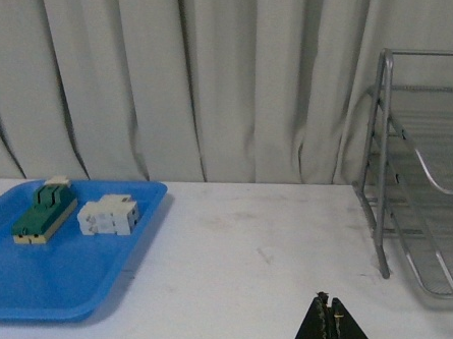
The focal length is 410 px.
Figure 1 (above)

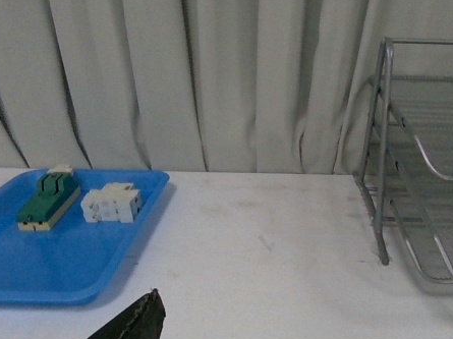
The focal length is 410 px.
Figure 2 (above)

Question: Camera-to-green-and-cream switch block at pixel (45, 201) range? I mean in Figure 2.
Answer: 602 mm

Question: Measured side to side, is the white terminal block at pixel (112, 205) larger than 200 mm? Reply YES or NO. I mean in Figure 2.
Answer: NO

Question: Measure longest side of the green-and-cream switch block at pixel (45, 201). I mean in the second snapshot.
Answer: 117 mm

